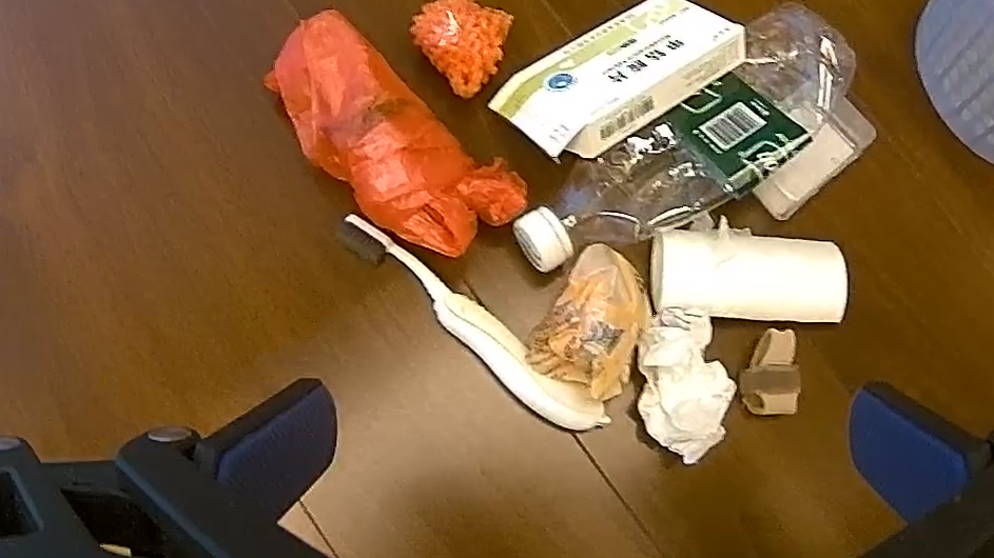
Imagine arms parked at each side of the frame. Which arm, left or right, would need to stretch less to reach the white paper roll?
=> right
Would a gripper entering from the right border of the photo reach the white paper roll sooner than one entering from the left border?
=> yes
